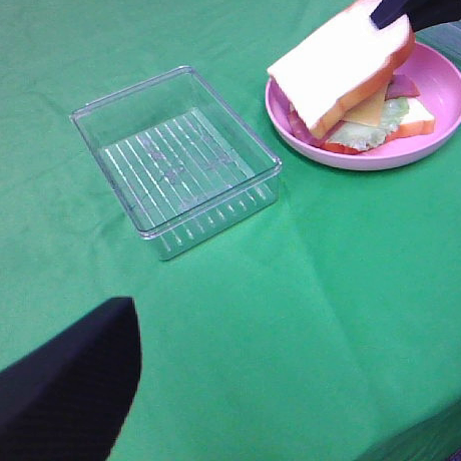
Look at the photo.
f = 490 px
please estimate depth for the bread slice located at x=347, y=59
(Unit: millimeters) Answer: around 461 mm
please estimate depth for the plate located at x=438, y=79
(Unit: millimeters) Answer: around 549 mm
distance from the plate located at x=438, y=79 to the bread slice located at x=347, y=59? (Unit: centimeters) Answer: around 14.0 cm
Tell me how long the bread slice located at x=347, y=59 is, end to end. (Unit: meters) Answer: around 0.127 m
